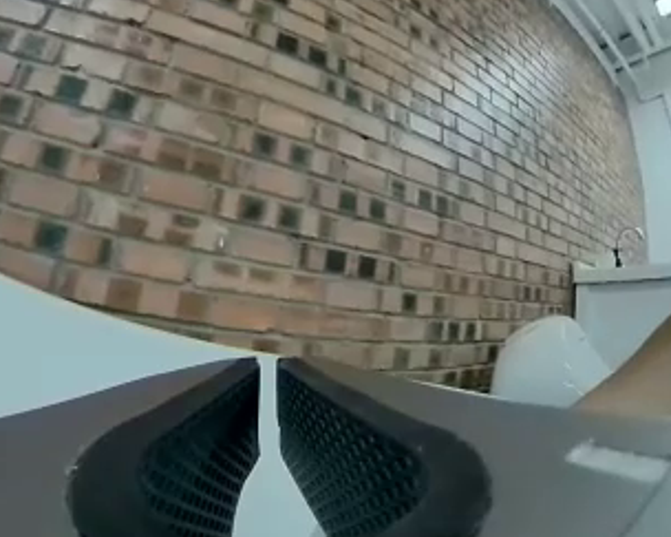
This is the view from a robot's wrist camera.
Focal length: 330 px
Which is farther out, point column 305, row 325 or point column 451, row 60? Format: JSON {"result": "point column 451, row 60"}
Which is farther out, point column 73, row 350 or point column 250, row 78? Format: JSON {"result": "point column 250, row 78"}
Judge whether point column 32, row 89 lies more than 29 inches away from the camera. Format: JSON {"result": false}
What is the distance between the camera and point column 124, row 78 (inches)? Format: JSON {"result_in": 15.9}
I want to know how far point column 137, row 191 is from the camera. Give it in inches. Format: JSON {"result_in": 17.2}
